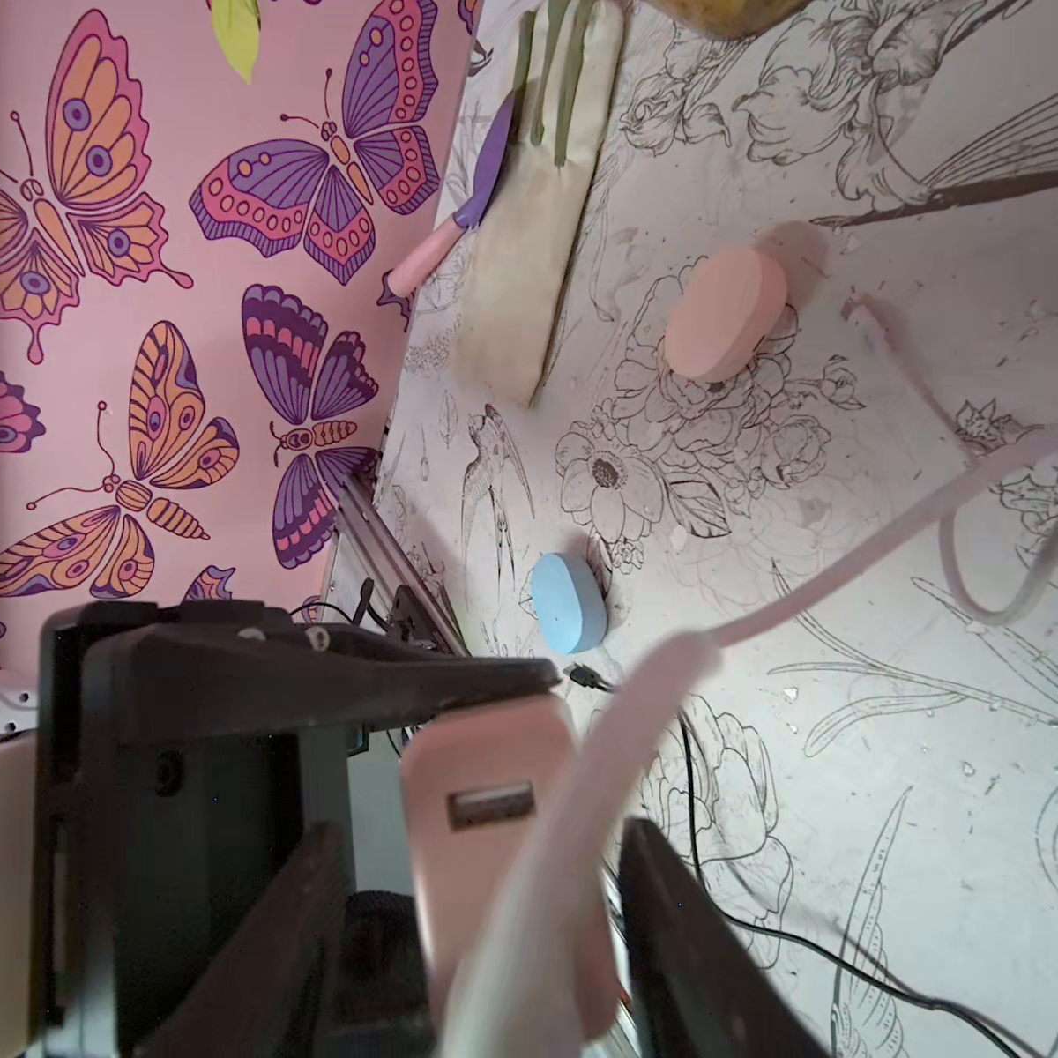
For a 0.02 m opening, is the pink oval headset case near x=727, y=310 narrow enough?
no
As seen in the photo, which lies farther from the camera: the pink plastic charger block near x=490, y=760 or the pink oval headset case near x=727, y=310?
The pink oval headset case, by depth.
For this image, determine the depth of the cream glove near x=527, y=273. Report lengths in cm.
The cream glove near x=527, y=273 sits about 42.6 cm away.
